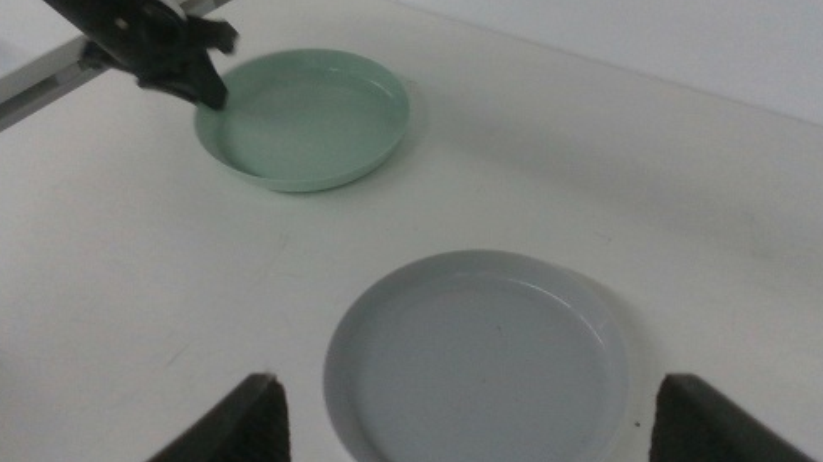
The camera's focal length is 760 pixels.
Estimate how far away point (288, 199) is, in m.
0.620
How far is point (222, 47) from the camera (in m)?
0.618
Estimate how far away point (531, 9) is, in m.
0.770
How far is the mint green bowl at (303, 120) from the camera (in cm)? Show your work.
True span ~ 18.7 cm
Edges: (193, 120), (408, 120)
Span in pixels = 408 - 193 = 215 px
Depth = focal length * true span / span in pixels = 760 * 18.7 / 215 = 66.1 cm
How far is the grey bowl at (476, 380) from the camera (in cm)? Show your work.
True span ~ 18.3 cm
Edges: (328, 351), (627, 411)
Span in pixels = sqrt((627 - 328)**2 + (411 - 351)**2) = 305 px
Depth = focal length * true span / span in pixels = 760 * 18.3 / 305 = 45.6 cm
